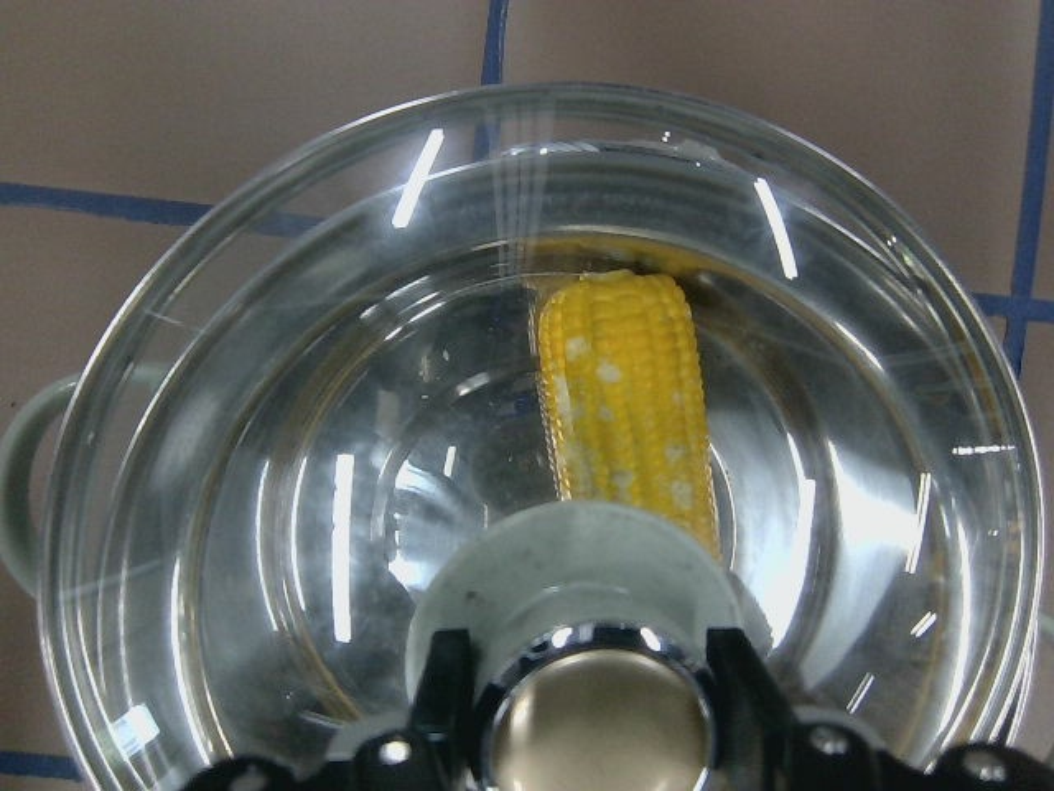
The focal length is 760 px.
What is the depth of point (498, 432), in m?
0.289
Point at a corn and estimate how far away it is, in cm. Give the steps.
Location: (628, 397)
Opposite edges: (547, 425), (705, 410)
Apparent size = √((705 - 547)² + (425 - 410)²) = 159 px
Physical size ≈ 4.9 cm
Depth = focal length × physical size / apparent size = 760 × 4.9 / 159 = 23.4 cm
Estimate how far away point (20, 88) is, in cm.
30.6
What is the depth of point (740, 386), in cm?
24.9
